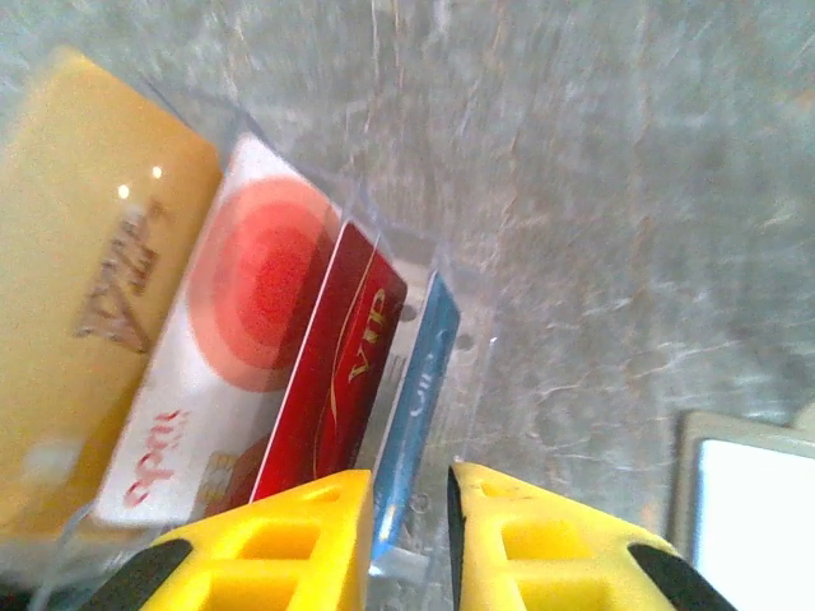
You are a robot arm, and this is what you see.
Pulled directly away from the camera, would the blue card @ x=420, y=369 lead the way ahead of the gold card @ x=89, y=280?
yes
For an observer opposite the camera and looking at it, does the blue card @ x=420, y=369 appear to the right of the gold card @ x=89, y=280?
no
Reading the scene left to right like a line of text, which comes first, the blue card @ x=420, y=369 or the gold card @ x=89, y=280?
the gold card
